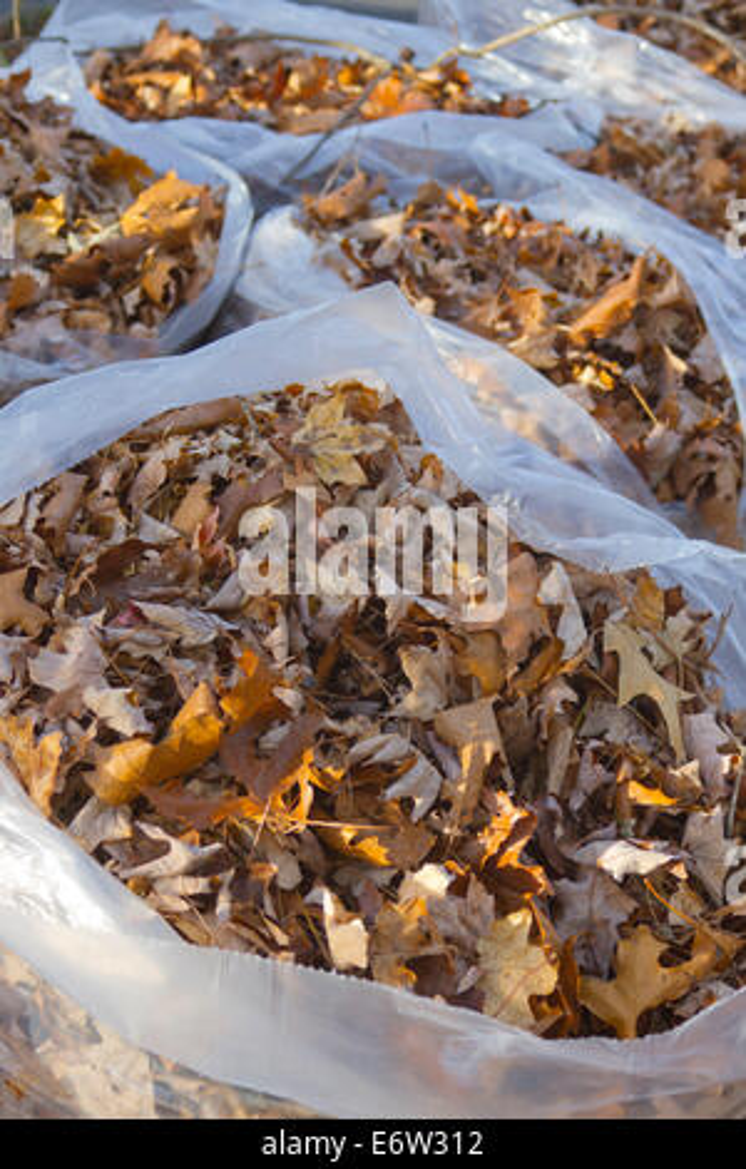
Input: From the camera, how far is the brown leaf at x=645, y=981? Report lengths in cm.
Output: 112.3 cm
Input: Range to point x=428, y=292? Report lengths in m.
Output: 1.756 m
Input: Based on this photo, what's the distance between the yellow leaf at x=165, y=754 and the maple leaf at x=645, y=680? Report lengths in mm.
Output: 374 mm
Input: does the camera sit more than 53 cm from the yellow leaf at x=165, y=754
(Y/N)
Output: Y
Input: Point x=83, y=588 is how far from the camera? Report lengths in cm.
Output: 127.3 cm
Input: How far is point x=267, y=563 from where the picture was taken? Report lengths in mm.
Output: 1283 mm
